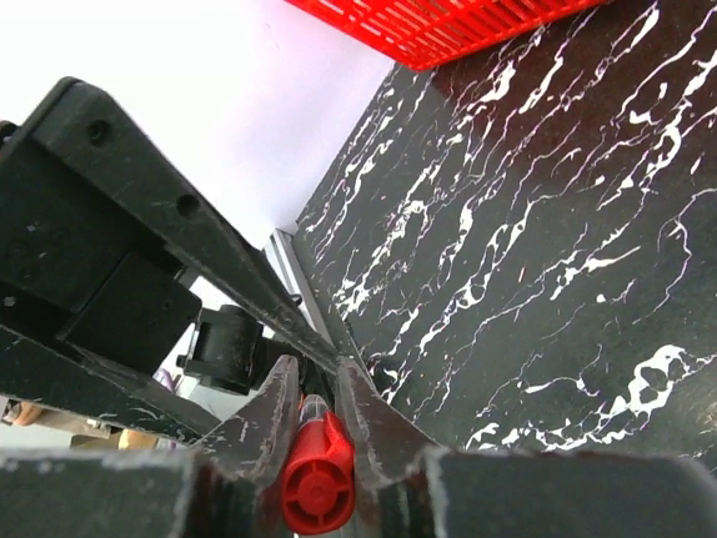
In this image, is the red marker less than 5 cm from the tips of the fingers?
no

